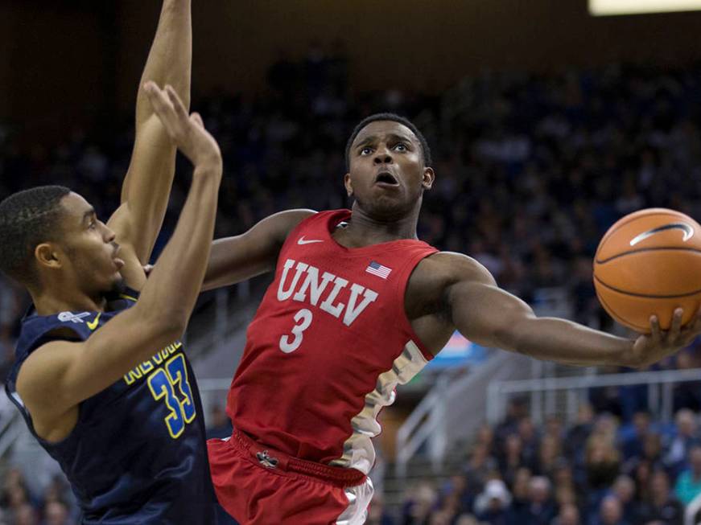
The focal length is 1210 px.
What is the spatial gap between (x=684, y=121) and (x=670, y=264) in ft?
45.0

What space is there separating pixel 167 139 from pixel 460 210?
40.3 feet

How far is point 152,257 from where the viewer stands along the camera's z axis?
1299cm

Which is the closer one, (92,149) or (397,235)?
(397,235)

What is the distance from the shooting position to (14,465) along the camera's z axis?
43.6ft

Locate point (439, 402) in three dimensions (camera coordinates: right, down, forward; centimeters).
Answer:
(98, 153, 1323)

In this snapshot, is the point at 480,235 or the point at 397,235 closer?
the point at 397,235

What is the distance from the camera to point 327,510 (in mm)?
4093

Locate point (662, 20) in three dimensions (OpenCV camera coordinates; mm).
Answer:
(4996, -3876, 19364)

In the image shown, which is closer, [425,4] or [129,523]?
[129,523]

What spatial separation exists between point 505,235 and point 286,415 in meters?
11.6

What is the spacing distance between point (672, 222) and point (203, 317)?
545 inches

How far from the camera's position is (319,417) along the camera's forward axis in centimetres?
406

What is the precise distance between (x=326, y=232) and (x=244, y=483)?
3.07 feet

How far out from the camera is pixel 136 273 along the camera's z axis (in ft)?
12.1

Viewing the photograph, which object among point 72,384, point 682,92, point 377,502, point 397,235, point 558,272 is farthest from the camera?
point 682,92

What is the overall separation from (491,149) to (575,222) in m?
2.92

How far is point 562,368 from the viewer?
1446 centimetres

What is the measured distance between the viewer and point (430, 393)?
14.0m

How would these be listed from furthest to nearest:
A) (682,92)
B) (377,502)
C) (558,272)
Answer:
1. (682,92)
2. (558,272)
3. (377,502)

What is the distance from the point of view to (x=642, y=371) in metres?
12.3

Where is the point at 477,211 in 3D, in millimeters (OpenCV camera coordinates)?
(1705, -680, 16215)

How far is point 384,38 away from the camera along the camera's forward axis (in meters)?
20.9
